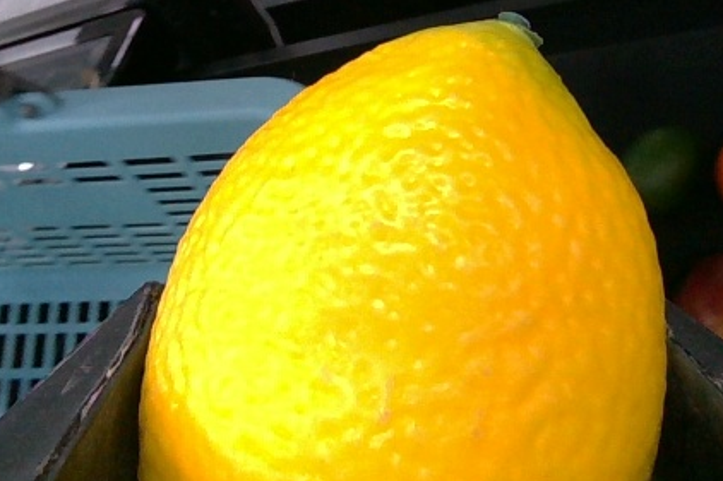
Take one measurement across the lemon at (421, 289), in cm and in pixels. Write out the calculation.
Real span ≈ 5.8 cm
Edge pixels: (165, 289), (662, 289)
Span in the image = 662 - 165 = 497 px
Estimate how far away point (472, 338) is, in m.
0.064
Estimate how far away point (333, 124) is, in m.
0.076
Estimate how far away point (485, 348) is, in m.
0.064
